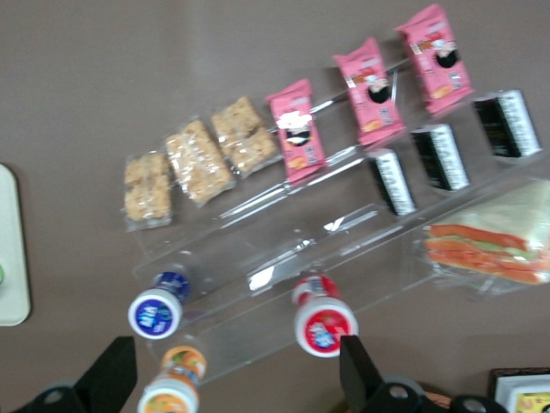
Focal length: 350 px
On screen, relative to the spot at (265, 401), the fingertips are higher.
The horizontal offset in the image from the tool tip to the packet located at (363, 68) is 13 cm to the right.
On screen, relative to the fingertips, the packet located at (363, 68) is higher.
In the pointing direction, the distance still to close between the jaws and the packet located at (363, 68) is 31 cm.
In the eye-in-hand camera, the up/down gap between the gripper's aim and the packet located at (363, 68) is 20 cm up.
